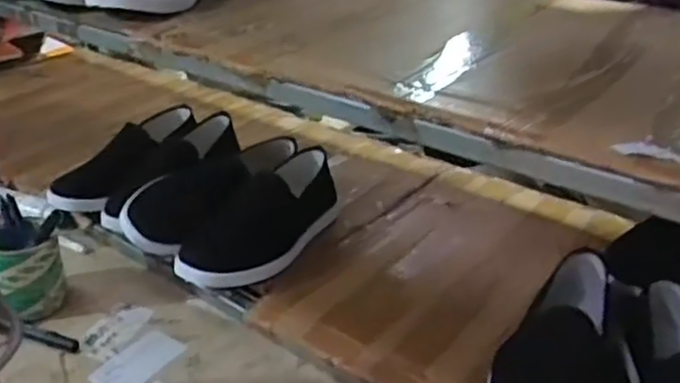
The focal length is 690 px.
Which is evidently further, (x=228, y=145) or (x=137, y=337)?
(x=228, y=145)

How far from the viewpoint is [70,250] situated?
2.941ft

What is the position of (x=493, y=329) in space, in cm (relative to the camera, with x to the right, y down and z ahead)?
(16.8, 15.2, 77.9)

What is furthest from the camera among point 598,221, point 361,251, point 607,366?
point 598,221

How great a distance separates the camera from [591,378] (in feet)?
2.157

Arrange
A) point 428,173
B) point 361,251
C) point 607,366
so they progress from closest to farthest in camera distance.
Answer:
point 607,366 < point 361,251 < point 428,173

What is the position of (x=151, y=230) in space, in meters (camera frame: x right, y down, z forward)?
(-0.231, 0.048, 0.823)

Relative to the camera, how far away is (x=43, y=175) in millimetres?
1050

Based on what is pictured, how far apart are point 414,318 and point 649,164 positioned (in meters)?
0.380

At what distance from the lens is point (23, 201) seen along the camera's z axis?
968mm

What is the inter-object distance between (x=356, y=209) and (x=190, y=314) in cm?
33.7

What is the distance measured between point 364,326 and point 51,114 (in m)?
0.803

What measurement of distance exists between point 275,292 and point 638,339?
0.389 m

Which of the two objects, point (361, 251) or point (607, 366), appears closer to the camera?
point (607, 366)

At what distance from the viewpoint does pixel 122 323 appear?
76.0cm

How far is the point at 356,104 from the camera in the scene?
0.569 metres

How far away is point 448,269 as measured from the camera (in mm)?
839

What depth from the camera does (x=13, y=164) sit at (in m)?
1.080

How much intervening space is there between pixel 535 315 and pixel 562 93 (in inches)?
8.51

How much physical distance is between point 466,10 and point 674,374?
0.515 meters

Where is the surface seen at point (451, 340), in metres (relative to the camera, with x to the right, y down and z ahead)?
(0.119, 0.162, 0.762)

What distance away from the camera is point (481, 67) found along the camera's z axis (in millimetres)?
675

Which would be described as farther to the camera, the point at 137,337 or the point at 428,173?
the point at 428,173
